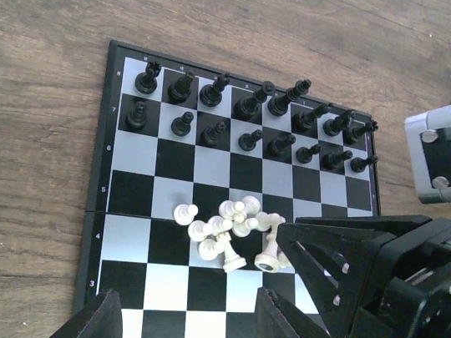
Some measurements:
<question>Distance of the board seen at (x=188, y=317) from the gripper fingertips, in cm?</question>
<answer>15.0 cm</answer>
